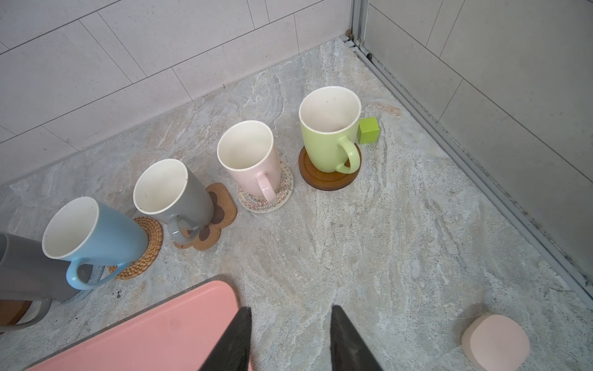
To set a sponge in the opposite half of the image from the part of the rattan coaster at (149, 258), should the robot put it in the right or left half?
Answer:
Right
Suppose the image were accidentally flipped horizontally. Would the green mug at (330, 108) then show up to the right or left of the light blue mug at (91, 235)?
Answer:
Left
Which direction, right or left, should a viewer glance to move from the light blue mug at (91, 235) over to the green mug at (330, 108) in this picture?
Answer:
Right
